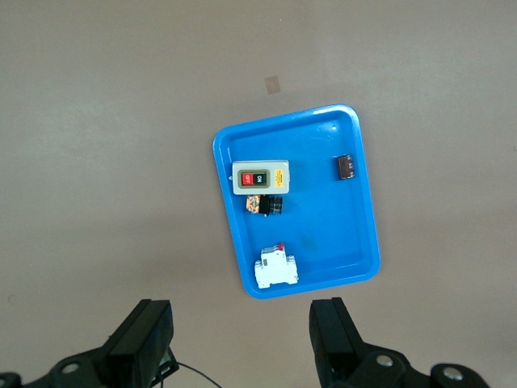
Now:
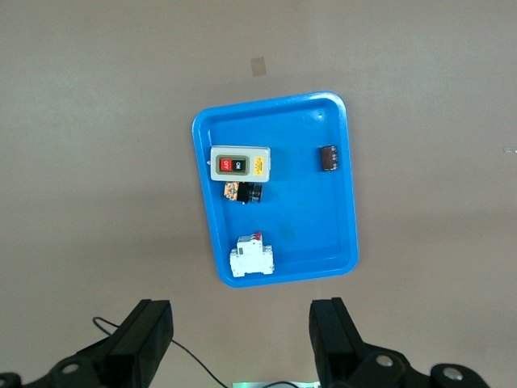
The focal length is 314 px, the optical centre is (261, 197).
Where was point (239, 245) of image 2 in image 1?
[263, 256]
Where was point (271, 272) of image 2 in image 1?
[295, 281]
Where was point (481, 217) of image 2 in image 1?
[498, 215]
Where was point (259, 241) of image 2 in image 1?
[282, 251]
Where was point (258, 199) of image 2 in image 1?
[279, 210]
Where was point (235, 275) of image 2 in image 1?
[260, 286]
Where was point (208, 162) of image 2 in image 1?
[230, 178]
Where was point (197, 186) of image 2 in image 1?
[220, 201]
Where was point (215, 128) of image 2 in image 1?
[234, 145]
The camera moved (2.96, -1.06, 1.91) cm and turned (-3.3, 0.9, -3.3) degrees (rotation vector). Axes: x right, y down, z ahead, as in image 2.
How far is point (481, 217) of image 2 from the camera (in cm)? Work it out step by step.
Same point in image 1: (498, 215)
Lens distortion: small
Corrected for the turn = (498, 215) rotated by (3.3, -0.9, 3.3) degrees = (489, 210)
Parallax in x = 489 - 481 = 8 px, too small to triangulate
Depth ≈ 58.4 cm
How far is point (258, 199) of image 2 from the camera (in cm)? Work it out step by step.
Same point in image 1: (279, 210)
Lens distortion: small
Corrected for the turn = (279, 210) rotated by (3.3, -0.9, 3.3) degrees = (274, 193)
Parallax in x = 274 - 258 = 16 px
Pixels from centre = 274 - 261 = 13 px
Depth = (focal length × move right - pixels from centre × move ahead) / parallax = (314 × 2.96 - 13 × 1.91) / 16 = (929.44 - 24.83) / 16 = 904.61 / 16 = 56.5 cm
